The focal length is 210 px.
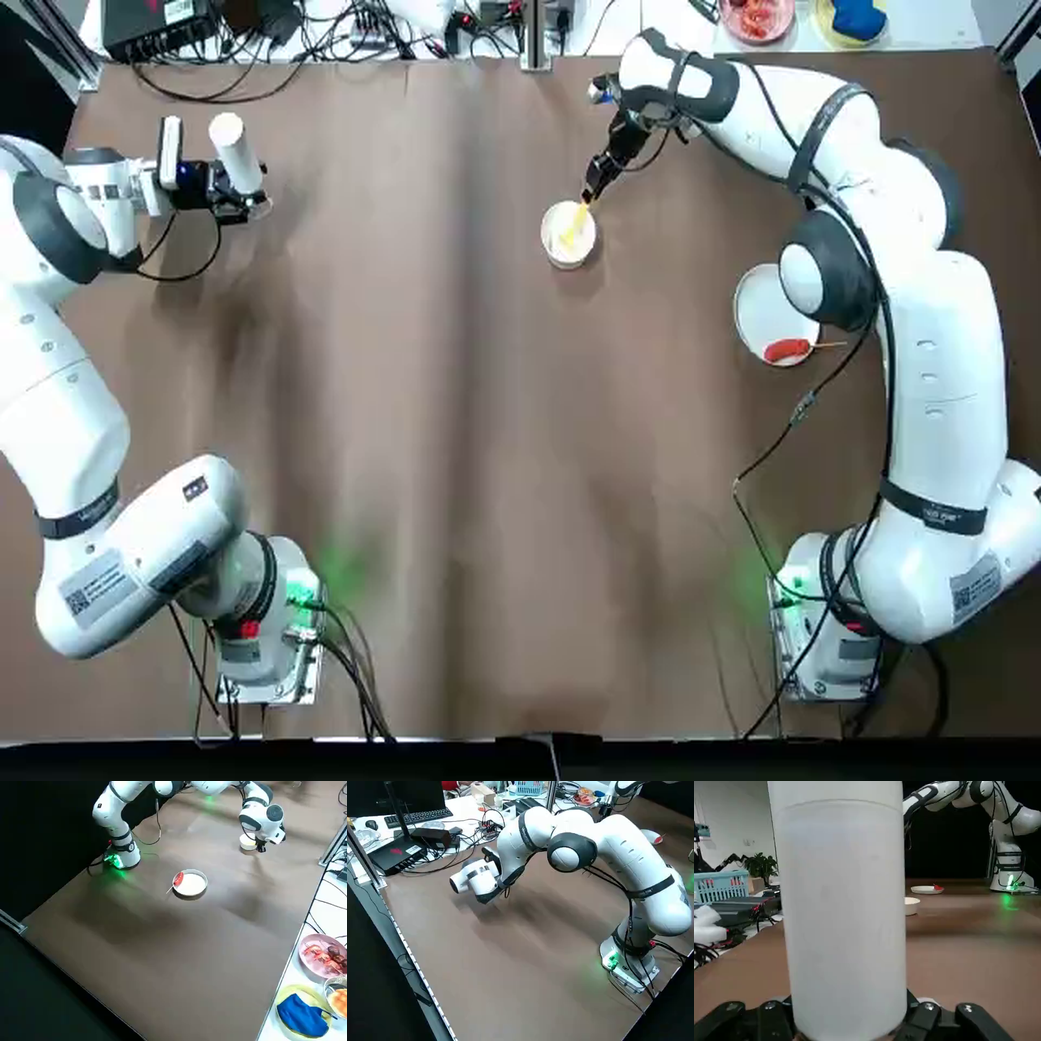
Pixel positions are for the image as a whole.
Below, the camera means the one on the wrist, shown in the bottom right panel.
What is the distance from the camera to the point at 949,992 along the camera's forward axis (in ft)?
1.100

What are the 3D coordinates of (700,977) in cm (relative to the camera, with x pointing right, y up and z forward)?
(-32.4, -12.3, 40.2)

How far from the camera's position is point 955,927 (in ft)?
2.046

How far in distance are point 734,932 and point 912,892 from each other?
2.839ft

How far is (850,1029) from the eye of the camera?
8.7 cm

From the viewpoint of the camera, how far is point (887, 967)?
0.090 meters

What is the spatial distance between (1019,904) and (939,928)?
0.465 m

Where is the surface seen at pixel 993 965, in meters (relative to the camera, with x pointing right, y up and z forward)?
(0.246, -0.101, 0.411)

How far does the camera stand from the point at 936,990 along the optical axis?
341mm

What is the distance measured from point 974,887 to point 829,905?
55.77 inches

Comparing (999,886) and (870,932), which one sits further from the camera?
(999,886)

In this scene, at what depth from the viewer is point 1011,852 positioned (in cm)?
105.7

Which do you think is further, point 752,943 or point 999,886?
point 999,886

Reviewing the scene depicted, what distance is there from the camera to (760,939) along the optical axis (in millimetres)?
576

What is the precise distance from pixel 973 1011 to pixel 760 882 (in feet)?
4.918

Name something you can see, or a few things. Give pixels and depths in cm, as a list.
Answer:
- oil pot (839, 911): 7.9 cm

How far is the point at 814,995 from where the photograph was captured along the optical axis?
87 mm

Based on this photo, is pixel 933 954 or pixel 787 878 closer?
pixel 787 878
